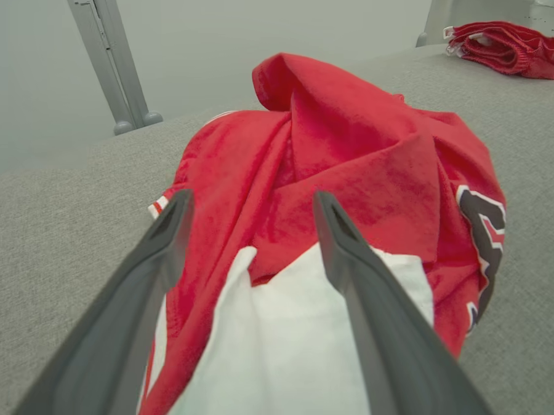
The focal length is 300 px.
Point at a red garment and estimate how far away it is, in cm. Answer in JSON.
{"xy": [503, 45], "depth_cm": 39.1}
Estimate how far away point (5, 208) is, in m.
0.25
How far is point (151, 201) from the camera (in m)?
0.24
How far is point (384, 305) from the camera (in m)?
0.07
